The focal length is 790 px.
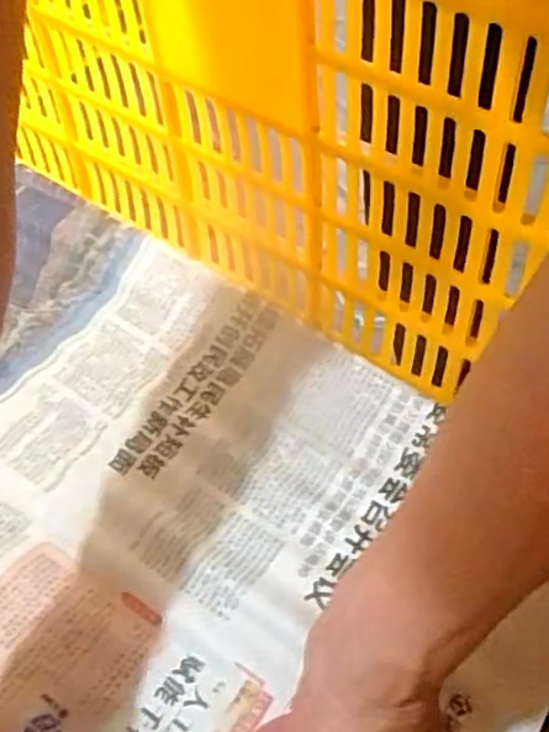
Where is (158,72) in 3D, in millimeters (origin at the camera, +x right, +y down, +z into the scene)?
(-59, -154, 425)

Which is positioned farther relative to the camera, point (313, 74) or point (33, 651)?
point (33, 651)

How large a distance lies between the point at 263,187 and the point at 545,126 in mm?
177

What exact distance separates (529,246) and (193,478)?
0.22m

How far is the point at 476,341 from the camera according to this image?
396 millimetres

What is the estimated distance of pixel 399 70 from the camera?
319 millimetres

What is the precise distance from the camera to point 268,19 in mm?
348

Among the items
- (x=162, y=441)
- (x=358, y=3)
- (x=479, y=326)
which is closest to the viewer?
(x=358, y=3)

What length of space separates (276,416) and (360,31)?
20.9 cm

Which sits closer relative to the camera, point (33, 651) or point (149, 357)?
point (33, 651)

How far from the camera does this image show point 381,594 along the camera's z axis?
0.25m

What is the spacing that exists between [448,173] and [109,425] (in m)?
0.24

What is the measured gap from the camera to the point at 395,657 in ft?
0.78

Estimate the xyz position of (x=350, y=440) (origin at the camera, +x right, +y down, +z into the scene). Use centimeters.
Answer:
(4.3, 4.1, 43.0)

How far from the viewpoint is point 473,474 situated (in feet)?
0.72

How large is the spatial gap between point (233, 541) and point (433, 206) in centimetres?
19.6

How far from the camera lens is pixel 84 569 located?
408 millimetres

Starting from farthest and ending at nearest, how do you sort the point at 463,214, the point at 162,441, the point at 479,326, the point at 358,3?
1. the point at 162,441
2. the point at 479,326
3. the point at 463,214
4. the point at 358,3

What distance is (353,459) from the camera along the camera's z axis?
16.76 inches

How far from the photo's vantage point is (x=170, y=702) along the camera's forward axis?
37.1cm

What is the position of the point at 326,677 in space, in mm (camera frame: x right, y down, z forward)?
(18, 103, 260)

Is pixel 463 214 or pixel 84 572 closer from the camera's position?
pixel 463 214

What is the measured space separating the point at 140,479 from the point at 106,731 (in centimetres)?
12.6
